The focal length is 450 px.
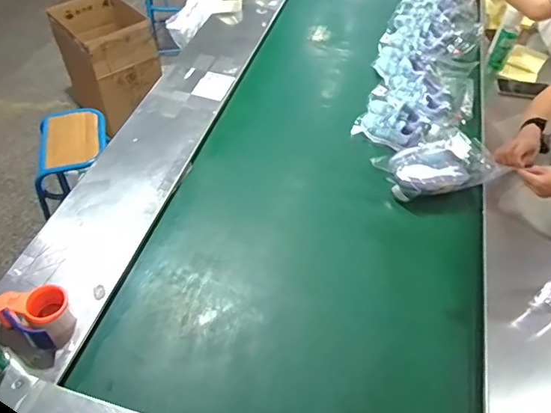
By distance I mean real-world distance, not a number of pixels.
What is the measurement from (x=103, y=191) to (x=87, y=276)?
25.0 centimetres

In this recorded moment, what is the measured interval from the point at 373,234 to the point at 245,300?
37.7 cm

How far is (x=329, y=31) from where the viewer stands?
178.9 centimetres

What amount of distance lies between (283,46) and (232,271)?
99.3 cm

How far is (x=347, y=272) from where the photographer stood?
1081 millimetres

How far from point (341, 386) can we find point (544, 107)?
963 mm

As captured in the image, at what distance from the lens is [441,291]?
1.046 metres

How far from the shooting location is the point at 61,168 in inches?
58.57

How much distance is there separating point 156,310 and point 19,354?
27.2 centimetres

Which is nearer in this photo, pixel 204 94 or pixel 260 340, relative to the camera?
pixel 260 340

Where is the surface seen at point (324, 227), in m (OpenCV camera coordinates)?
(0.126, 0.053, 1.156)

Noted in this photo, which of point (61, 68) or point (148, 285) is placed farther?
point (61, 68)

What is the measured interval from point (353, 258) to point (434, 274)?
7.60 inches

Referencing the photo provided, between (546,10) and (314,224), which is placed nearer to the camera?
(314,224)

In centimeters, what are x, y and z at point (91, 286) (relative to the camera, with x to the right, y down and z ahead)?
(-40.0, 17.5, 96.9)

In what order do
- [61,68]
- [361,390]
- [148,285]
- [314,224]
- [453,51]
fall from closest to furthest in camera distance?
[361,390]
[148,285]
[314,224]
[453,51]
[61,68]

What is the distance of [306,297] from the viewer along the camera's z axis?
3.354ft

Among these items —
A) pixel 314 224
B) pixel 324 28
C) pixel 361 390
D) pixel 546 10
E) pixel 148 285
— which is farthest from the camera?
pixel 324 28

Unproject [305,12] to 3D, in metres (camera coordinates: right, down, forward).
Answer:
(0.126, -0.810, 1.869)

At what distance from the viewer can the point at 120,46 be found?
1969 millimetres

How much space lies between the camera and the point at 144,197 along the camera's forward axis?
3.728 ft

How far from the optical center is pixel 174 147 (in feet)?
4.139

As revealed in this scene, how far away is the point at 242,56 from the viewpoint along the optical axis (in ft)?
5.294
